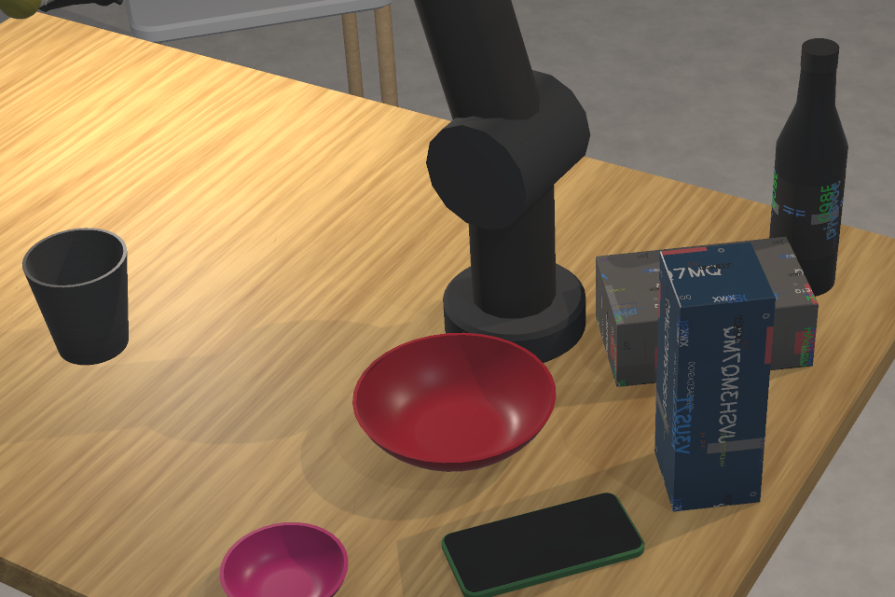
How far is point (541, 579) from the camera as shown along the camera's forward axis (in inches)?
49.24

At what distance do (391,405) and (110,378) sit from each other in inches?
9.94

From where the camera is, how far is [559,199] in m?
1.66

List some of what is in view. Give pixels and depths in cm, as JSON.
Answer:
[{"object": "phone", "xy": [542, 546], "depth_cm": 127.4}, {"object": "box", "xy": [712, 375], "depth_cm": 123.2}]

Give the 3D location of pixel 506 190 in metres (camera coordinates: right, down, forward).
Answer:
(0.046, -0.084, 1.353)

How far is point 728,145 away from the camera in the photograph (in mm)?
3255

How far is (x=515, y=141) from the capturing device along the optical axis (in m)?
1.34

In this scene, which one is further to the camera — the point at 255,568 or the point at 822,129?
the point at 822,129

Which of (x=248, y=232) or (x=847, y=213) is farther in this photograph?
(x=847, y=213)

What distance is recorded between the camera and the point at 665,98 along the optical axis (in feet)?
11.18

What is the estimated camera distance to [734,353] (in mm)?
1222

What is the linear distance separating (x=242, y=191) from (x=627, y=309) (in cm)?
47.2

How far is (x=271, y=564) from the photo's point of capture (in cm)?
127.8

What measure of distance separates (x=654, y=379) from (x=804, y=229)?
0.19 metres

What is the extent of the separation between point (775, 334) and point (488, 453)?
25.9 centimetres

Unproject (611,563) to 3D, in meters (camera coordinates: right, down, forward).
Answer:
(0.120, 0.194, 1.265)

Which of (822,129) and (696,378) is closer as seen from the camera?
(696,378)

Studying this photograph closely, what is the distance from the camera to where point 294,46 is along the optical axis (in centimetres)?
366.4
